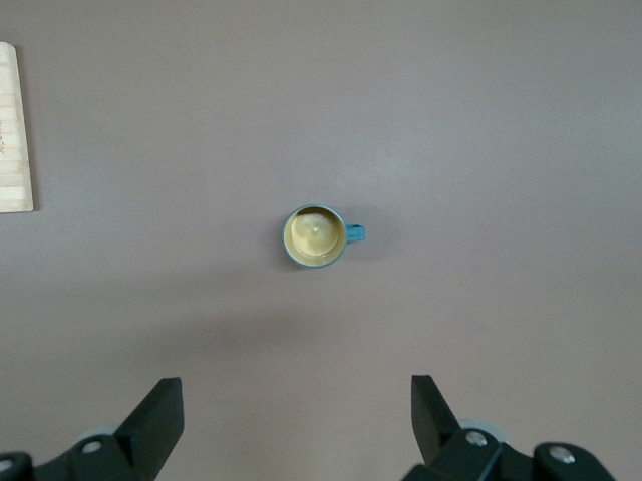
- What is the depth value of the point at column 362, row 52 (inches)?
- around 22.3in
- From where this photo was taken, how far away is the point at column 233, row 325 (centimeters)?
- around 59.6cm
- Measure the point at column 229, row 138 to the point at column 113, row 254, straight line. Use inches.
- around 9.7in
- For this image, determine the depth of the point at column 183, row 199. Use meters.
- around 0.579m
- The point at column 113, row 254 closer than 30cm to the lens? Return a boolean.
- false
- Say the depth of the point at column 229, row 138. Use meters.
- around 0.573m
